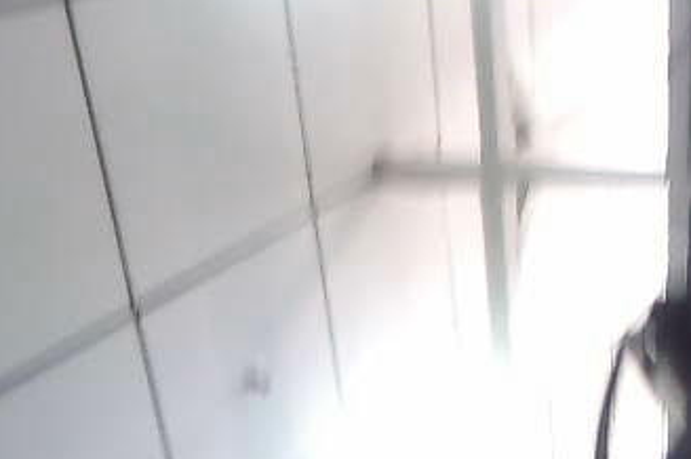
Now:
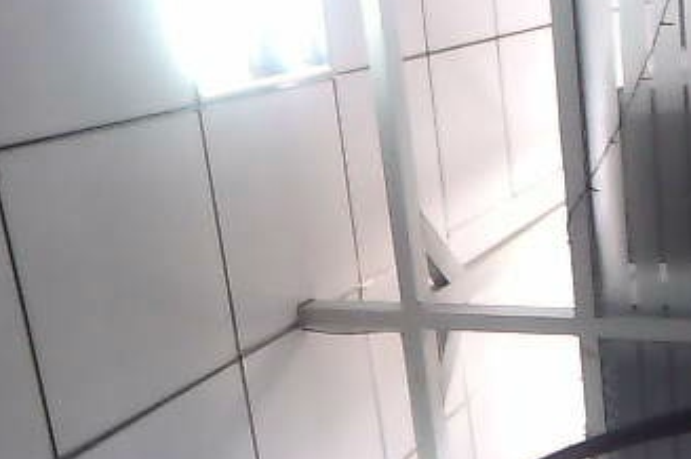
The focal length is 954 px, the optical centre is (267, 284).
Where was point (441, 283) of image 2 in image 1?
[524, 136]
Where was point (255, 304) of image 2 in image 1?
[330, 156]
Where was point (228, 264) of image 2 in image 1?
[304, 116]
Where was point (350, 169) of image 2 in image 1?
[433, 17]
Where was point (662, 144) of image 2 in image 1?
out of view
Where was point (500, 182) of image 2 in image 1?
[591, 33]
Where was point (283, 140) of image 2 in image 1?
out of view
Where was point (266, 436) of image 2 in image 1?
[338, 292]
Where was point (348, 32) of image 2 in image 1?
out of view
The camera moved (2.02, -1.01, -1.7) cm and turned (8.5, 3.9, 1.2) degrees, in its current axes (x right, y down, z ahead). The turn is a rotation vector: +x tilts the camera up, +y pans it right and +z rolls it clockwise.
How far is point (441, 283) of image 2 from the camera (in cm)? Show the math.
In image 1: (524, 136)
Lens distortion: small
With the camera's turn undone = (524, 136) rotated by (-8.5, -3.9, -1.2) degrees = (451, 275)
Disparity in x = 451 - 441 = 10 px
Pixels from centre = 451 - 267 = 184 px
Depth = (focal length · move right - pixels from centre · move ahead) / disparity = (954 · 2.02 - 184 · (-1.7)) / 10 = (1927.08 - (-312.8)) / 10 = 2239.88 / 10 = 224.0 cm
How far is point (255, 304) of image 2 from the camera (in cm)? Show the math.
In image 1: (330, 156)
Lens distortion: small
With the camera's turn undone = (330, 156) rotated by (-8.5, -3.9, -1.2) degrees = (263, 298)
Disparity in x = 263 - 255 = 8 px, too small to triangulate
Depth ≈ 212.4 cm
